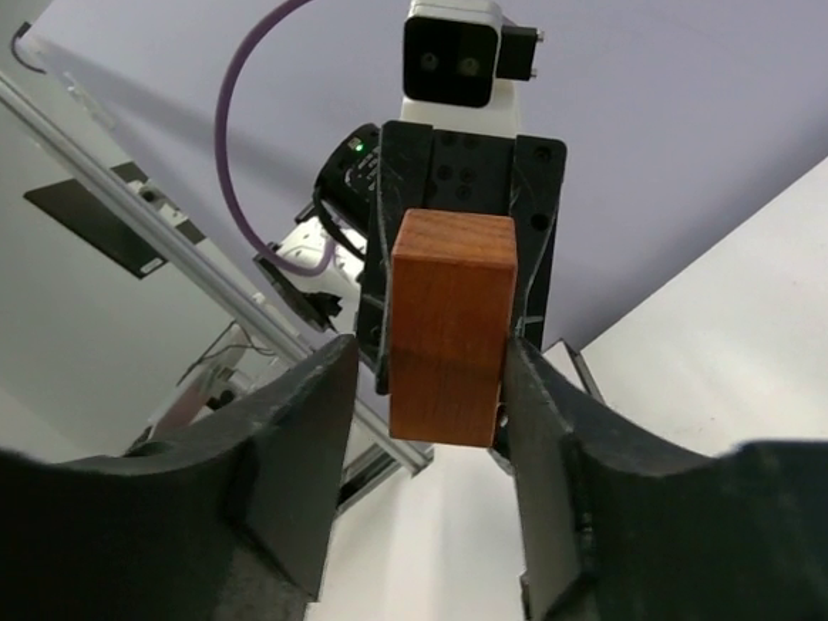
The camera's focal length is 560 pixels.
The arm's lateral step to align the jaws with the block @ [450, 324] is 0.6cm right.
